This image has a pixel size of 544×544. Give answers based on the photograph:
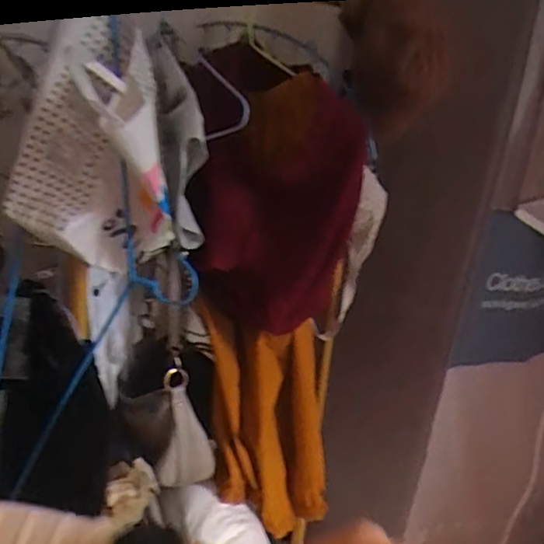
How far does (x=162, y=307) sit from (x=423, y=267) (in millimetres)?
493

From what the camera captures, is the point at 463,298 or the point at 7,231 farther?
the point at 463,298

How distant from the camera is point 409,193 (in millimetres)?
1024

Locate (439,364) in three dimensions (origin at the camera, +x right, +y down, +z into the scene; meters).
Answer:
(0.316, 0.175, 1.086)

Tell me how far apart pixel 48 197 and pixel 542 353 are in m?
1.031

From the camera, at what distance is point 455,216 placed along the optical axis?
3.361 feet

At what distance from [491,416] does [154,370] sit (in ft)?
2.436

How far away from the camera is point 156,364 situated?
965 millimetres

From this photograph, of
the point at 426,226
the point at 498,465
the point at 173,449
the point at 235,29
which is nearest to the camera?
the point at 173,449

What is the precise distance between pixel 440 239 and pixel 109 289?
1.924 feet

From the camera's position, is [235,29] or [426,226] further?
[235,29]

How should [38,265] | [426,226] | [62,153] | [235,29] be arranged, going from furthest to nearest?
[235,29] → [426,226] → [38,265] → [62,153]

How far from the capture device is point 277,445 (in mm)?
1027

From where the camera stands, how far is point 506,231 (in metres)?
1.027

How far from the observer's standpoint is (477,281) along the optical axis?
41.32 inches

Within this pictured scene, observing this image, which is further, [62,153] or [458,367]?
[458,367]

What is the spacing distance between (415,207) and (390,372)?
0.332 meters

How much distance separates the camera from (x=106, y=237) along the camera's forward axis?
0.762m

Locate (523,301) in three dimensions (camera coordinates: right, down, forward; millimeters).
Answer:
(500, 60, 1144)

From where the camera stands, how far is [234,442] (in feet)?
3.237

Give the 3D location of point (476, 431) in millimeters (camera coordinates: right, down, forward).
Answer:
(440, 345, 1241)

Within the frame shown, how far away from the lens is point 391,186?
1016mm

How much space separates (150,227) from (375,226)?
0.425m
